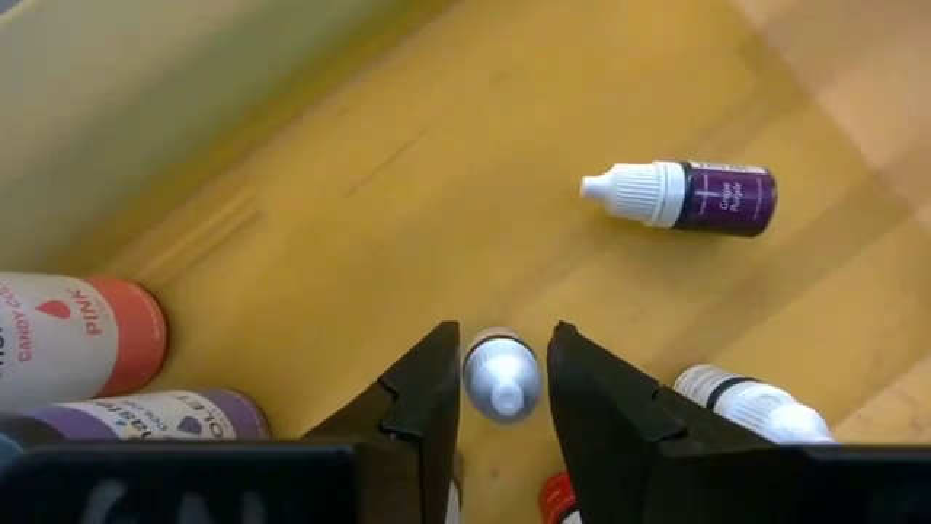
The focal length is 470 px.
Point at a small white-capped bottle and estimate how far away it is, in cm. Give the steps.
Position in the image: (502, 380)
Edges: (474, 403), (528, 349)
Size in the image = √((528 - 474)² + (403 - 349)²) = 76 px
True size ≈ 1.8 cm
Distance = focal length × true size / size in the image = 470 × 1.8 / 76 = 11.1 cm
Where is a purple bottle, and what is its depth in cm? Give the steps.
Position in the image: (680, 195)
Edges: (582, 187), (776, 204)
Size in the image = √((776 - 582)² + (204 - 187)²) = 195 px
True size ≈ 4.9 cm
Distance = focal length × true size / size in the image = 470 × 4.9 / 195 = 11.8 cm
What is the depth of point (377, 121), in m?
0.15
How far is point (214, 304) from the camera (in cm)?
14.4
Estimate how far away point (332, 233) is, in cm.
14.4
